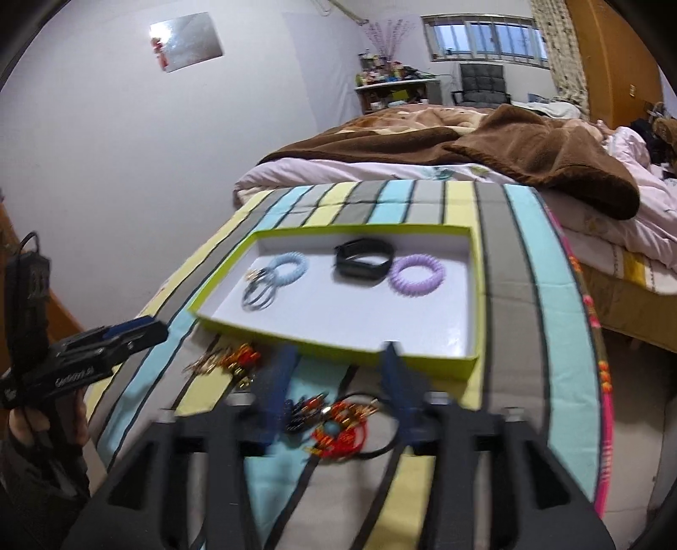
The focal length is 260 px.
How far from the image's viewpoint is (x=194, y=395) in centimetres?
20.9

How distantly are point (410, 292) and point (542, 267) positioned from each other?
0.489ft

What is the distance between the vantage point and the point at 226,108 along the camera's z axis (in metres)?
1.17

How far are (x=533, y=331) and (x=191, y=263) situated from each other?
482 mm

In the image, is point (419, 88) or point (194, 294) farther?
point (419, 88)

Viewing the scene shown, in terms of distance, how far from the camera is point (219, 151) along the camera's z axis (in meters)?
1.25

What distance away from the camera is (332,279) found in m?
0.28

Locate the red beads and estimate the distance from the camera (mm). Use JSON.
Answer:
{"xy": [339, 427], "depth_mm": 155}

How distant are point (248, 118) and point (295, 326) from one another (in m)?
1.60

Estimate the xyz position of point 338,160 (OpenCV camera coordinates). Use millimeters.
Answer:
(6, -371, 718)

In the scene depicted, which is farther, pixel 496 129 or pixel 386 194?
pixel 496 129

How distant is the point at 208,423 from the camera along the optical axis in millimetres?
66

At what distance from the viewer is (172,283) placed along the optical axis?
1.217ft

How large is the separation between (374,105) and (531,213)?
2443mm

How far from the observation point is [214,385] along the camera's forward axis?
0.21 meters

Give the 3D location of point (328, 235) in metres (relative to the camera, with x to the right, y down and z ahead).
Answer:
(-0.009, -0.059, 0.308)

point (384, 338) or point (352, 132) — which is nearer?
point (384, 338)

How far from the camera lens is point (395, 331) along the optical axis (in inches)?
8.29
